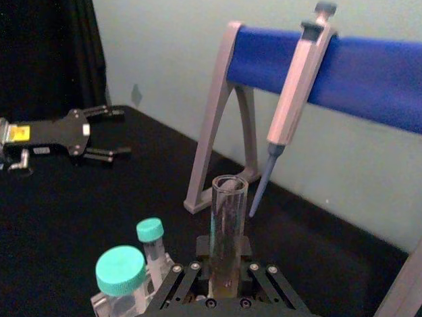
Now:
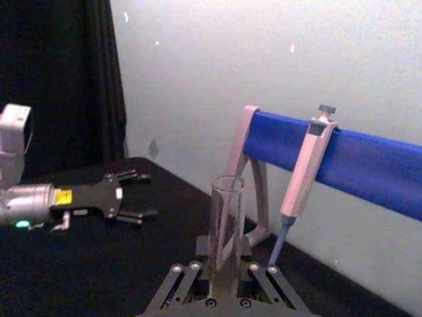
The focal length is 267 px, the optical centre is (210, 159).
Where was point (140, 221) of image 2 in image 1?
[110, 159]
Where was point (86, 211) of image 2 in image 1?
[48, 150]
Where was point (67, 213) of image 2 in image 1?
[25, 152]
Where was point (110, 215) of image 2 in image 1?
[75, 153]
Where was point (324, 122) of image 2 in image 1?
[321, 24]
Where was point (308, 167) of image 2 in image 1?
[299, 84]
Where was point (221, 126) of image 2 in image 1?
[206, 61]
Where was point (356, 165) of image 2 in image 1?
[357, 78]
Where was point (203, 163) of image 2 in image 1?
[188, 106]
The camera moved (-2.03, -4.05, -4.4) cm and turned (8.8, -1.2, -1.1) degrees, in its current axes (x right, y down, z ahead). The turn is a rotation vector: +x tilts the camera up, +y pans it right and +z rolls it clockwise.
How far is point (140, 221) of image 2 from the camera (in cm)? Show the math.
Same point in image 1: (110, 159)
Lens distortion: small
With the camera's turn undone = (110, 159) rotated by (-8.8, 1.2, 1.1) degrees = (115, 198)
Parallax in x = 115 - 140 = -25 px
Pixels from centre = 115 - 210 = -95 px
Depth = (focal length · move right - pixels from centre · move ahead) / parallax = (267 · (-2.03) - (-95) · (-4.4)) / (-25) = (-542.01 - 418) / (-25) = -960.01 / (-25) = 38.4 cm
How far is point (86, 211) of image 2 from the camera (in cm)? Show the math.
Same point in image 1: (48, 150)
Lens distortion: small
With the camera's turn undone = (48, 150) rotated by (-8.8, 1.2, 1.1) degrees = (54, 188)
Parallax in x = 54 - 86 = -32 px
Pixels from centre = 54 - 210 = -156 px
Depth = (focal length · move right - pixels from centre · move ahead) / parallax = (267 · (-2.03) - (-156) · (-4.4)) / (-32) = (-542.01 - 686.4) / (-32) = -1228.41 / (-32) = 38.4 cm
